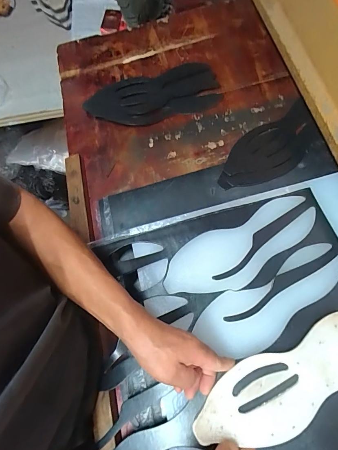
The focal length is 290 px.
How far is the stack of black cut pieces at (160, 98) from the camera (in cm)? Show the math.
Edge pixels: (88, 114), (217, 81)
Real size ≈ 29.8 cm
Size in pixels = √((217 − 88)² + (114 − 81)²) = 133 px
Depth = focal length × real size ÷ size in pixels = 290 × 29.8 ÷ 133 = 65.0 cm
